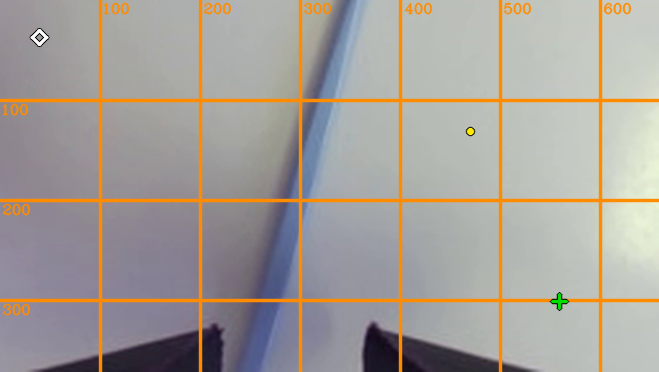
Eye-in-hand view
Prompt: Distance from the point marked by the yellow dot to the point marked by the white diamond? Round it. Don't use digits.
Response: ten centimetres

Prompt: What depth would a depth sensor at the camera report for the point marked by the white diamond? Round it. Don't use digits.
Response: twelve centimetres

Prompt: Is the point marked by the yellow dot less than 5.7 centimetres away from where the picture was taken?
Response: no

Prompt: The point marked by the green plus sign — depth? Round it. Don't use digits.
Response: thirteen centimetres

